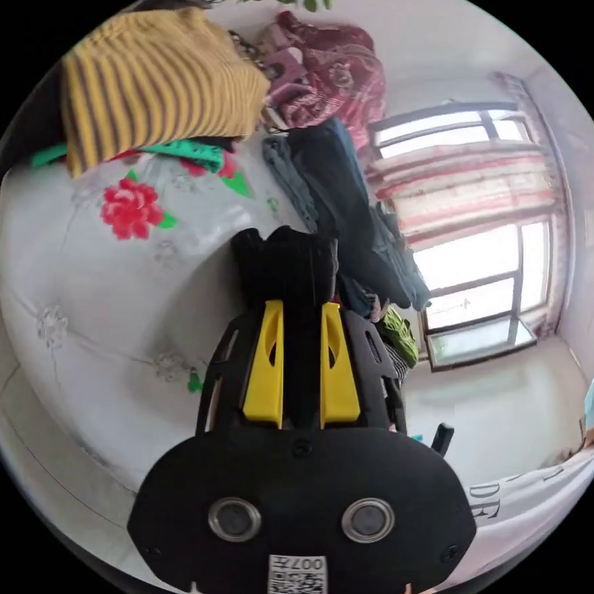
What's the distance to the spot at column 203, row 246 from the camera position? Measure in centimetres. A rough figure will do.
29cm
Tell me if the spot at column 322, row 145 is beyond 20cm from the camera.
Yep
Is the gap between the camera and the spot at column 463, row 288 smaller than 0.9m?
Nope
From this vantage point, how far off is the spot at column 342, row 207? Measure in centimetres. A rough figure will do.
64cm
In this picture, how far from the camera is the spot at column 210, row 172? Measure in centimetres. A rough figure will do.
32cm
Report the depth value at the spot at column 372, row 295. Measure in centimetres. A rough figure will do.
74cm
